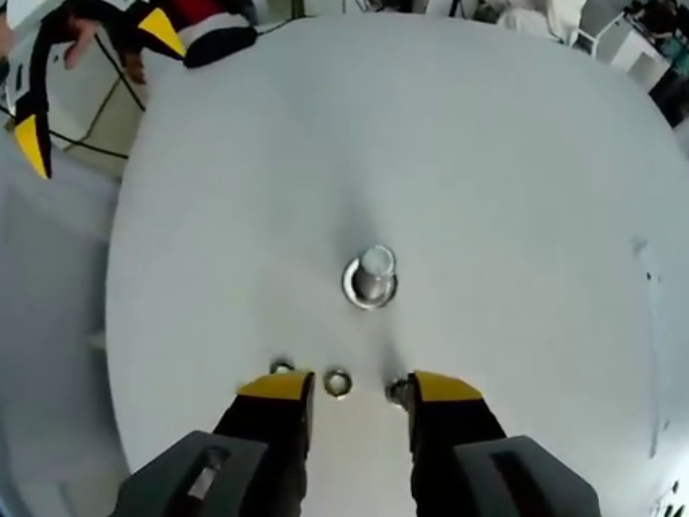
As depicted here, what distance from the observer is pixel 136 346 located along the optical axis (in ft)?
0.601

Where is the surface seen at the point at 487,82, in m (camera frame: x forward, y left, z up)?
(0.270, -0.176, 0.214)

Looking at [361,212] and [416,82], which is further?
[416,82]

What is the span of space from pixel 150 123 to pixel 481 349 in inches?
16.21

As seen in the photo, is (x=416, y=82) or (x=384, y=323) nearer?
(x=384, y=323)

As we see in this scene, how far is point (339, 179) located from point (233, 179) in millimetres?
92

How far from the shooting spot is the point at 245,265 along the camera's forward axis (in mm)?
204

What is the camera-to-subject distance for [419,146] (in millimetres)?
235

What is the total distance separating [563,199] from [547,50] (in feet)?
1.242

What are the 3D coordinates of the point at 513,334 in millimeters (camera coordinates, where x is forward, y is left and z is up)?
(184, -127, -58)

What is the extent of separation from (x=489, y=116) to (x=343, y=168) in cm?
17.5

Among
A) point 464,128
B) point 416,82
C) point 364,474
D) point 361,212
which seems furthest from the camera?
point 416,82

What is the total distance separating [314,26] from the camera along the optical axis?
30.9cm

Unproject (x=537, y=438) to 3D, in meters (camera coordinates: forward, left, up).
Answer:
(0.156, -0.153, -0.146)

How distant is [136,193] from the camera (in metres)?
0.228

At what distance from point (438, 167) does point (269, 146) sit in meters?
0.150

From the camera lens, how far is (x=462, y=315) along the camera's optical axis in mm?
190

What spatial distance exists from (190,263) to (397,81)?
0.896 feet

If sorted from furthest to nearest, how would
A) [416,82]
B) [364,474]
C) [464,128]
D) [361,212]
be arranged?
[416,82] → [464,128] → [361,212] → [364,474]

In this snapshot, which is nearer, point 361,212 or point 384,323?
point 384,323

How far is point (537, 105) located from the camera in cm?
26.3

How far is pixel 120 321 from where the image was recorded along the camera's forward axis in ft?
0.621

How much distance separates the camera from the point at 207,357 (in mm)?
183
